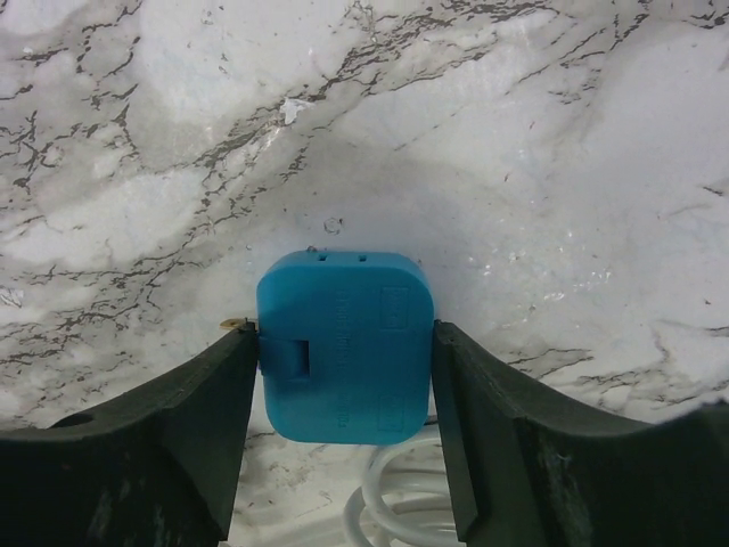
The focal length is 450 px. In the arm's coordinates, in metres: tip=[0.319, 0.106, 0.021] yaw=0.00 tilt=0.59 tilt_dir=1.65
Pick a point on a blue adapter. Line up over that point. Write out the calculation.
Blue adapter: pixel (345, 318)
Going straight down, the gripper lands at: (350, 335)
Error right in the picture ≈ 0.000 m
Error up in the picture ≈ 0.011 m
Picture right, in the arm's axes = (cos(yaw), sin(yaw)) = (cos(0.00), sin(0.00)) = (1.000, 0.000)
Picture up, in the arm's axes = (-sin(yaw), cos(yaw)) = (0.000, 1.000)
Move = error right × picture right + error up × picture up = 0.000 × (1.000, 0.000) + 0.011 × (0.000, 1.000) = (0.000, 0.011) m
Target = tip + move = (0.319, 0.106) + (0.000, 0.011) = (0.319, 0.117) m
Length of the move = √(0.000² + 0.011²) = 0.011 m
Lined up to begin with (within 0.02 m)? 0.011 < 0.02, so yes
